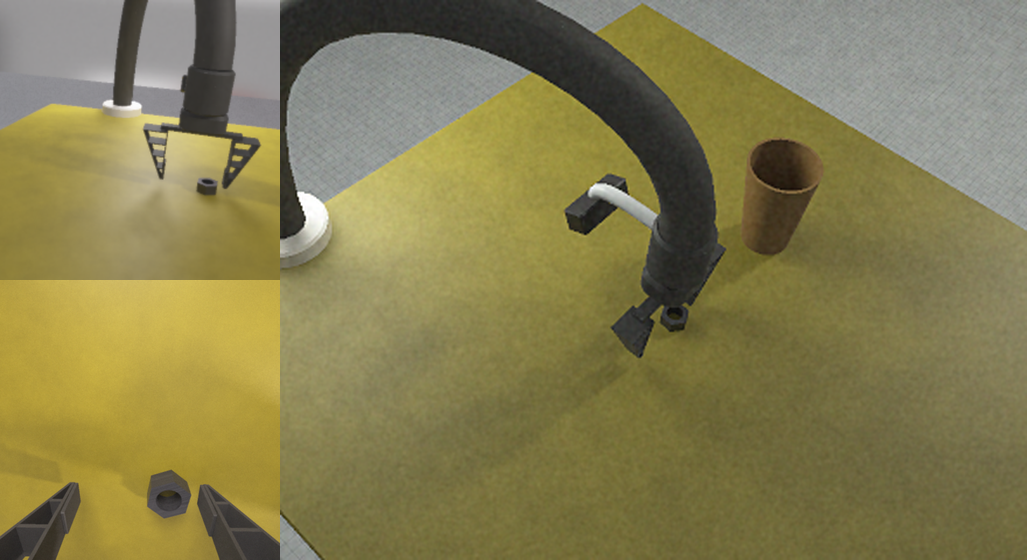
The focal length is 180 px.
Q: How far is the nut at 171,502 from me, looking through this camera? No need to be exact. Answer in a sentence.
A: Its depth is about 128 millimeters.
Q: the surface at 275,522 vs the surface at 113,327, which is further away
Answer in a sentence.
A: I'd go with the surface at 275,522.
Q: The surface at 87,328: less than 210 millimeters from camera? Write 1 for yes and 0 for no.
A: 1
Q: Give the depth of the surface at 121,373 relative to the camera. No need to be exact. Tell me briefly.
A: Roughly 107 millimeters.
Q: In this picture, how far from the camera is the surface at 264,471? No need to be exact. Answer in a sentence.
A: It's 124 millimeters away.
